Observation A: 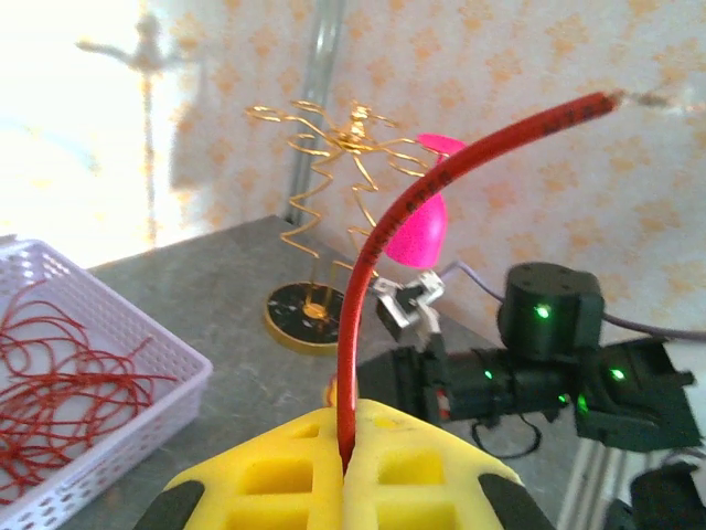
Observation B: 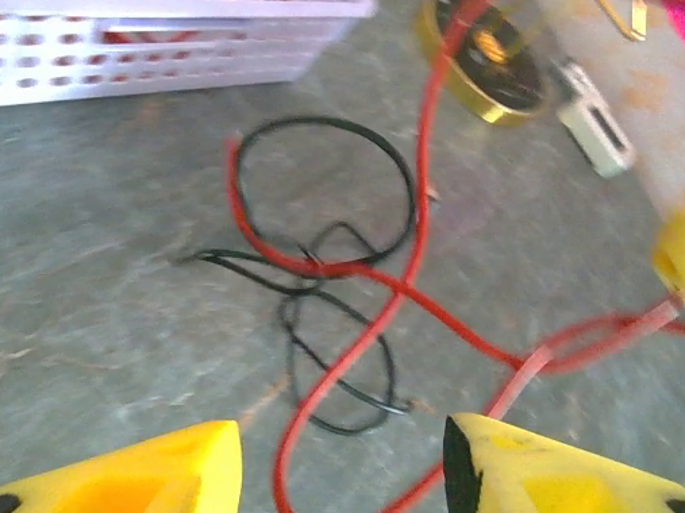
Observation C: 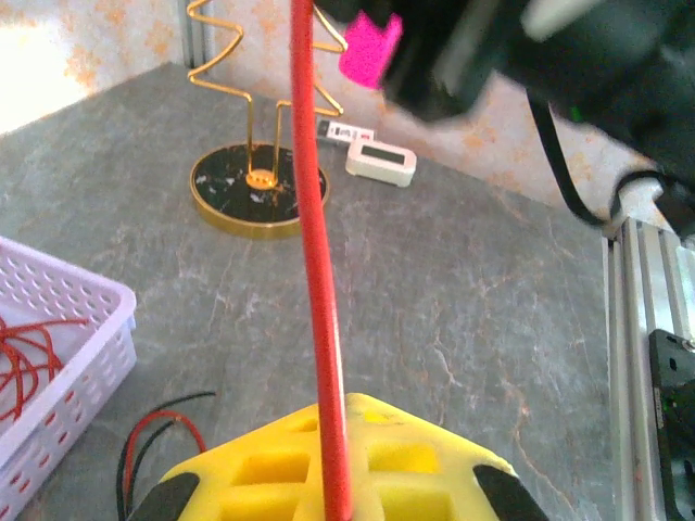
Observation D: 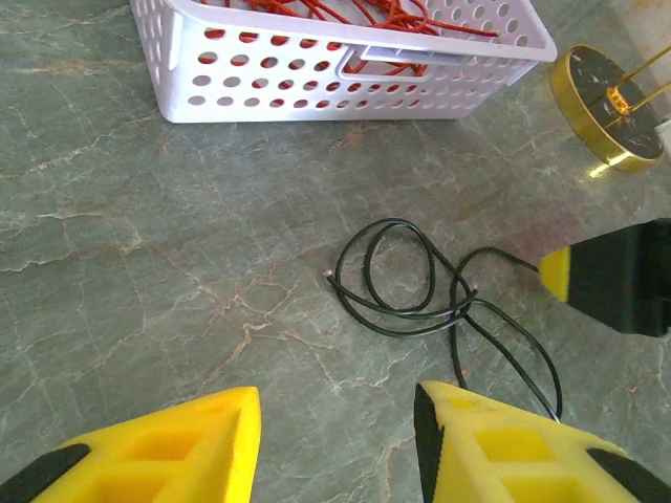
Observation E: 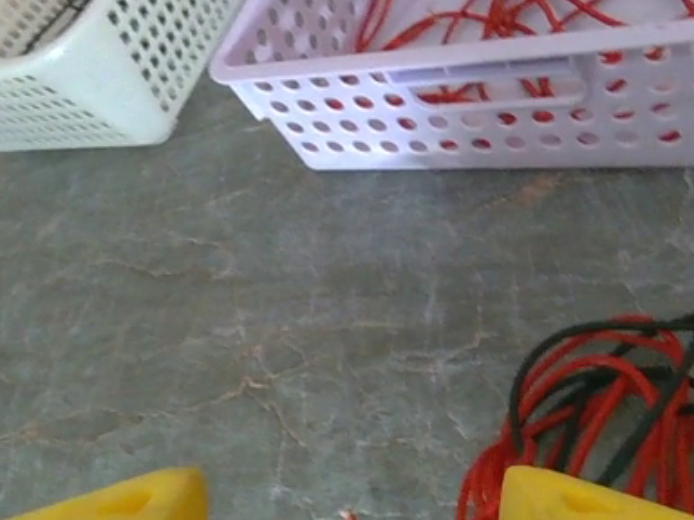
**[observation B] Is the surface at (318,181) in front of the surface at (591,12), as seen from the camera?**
Yes.

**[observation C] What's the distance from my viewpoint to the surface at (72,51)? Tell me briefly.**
Around 53.7 centimeters.

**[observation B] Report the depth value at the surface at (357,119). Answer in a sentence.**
I'd estimate 39.1 centimeters.

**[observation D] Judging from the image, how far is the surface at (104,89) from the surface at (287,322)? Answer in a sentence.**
It's about 15.4 centimeters.

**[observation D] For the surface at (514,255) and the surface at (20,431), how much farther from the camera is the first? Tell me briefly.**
Looks like 15.6 centimeters.

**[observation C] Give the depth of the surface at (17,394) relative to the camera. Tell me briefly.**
Depth: 26.7 centimeters.

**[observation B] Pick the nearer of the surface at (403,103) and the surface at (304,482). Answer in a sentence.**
It's the surface at (304,482).

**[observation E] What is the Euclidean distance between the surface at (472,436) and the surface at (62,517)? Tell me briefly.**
Roughly 20.0 centimeters.

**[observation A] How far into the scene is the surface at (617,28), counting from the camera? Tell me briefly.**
About 56.4 centimeters.

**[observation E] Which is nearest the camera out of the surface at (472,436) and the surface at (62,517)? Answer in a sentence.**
The surface at (62,517) is closest.

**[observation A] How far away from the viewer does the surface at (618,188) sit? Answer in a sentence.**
It's roughly 61.6 centimeters from the lens.

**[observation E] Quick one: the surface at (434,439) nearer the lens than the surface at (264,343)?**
Yes.

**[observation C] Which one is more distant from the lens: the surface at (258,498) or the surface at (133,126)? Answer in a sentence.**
The surface at (133,126) is the farther one.

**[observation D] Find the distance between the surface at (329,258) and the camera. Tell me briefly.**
Depth: 23.4 centimeters.

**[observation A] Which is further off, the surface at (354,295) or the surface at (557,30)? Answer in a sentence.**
I'd go with the surface at (557,30).

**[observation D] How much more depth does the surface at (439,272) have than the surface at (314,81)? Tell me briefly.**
4.2 centimeters farther.

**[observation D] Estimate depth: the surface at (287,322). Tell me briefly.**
About 20.9 centimeters.

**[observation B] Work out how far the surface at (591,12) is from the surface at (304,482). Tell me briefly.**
About 69.6 centimeters, straight-line.

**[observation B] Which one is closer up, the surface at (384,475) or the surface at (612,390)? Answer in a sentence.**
The surface at (384,475) is nearer.

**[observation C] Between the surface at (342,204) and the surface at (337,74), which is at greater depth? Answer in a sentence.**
I think the surface at (337,74).

